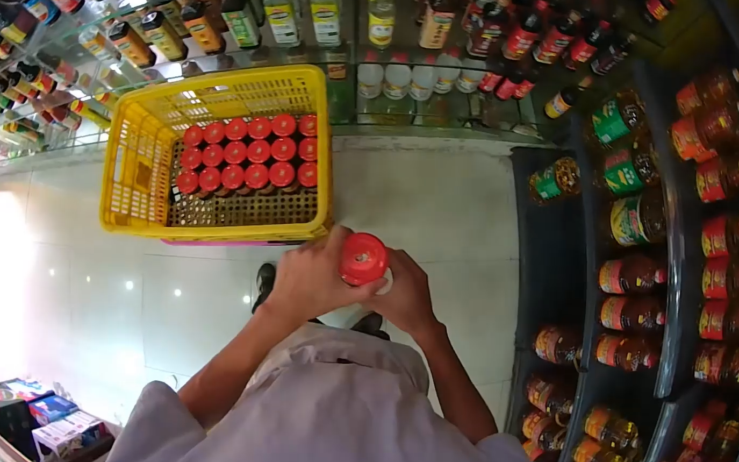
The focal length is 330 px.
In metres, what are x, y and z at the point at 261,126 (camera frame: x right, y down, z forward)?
(-0.281, -0.276, 0.810)

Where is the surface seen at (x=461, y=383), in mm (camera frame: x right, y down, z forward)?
(138, 218, 427)

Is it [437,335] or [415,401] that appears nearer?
[415,401]

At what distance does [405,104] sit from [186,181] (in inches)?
33.34

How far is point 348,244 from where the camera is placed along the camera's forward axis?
0.405 metres

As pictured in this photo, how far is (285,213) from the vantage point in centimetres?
93.1

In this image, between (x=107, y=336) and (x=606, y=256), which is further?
(x=107, y=336)

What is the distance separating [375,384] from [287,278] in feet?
0.557

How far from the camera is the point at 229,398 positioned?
35.3cm

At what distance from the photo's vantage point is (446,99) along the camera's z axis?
128.0 centimetres

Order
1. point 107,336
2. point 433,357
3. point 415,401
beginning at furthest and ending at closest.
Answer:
point 107,336 > point 433,357 > point 415,401

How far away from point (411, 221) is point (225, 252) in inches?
34.33

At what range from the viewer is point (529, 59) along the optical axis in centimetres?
82.4

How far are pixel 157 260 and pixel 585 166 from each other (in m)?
1.879

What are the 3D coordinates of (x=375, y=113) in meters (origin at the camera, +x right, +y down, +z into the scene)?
(0.032, -0.457, 1.238)

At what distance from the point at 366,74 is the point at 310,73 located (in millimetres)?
321

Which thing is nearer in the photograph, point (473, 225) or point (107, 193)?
point (107, 193)

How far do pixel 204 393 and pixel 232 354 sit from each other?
2.66 inches

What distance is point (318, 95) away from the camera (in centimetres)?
64.5

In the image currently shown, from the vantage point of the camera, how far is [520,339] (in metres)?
1.302

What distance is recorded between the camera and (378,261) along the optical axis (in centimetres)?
40.4

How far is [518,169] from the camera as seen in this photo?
1431mm

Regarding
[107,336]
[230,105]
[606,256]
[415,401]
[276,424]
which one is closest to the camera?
[276,424]
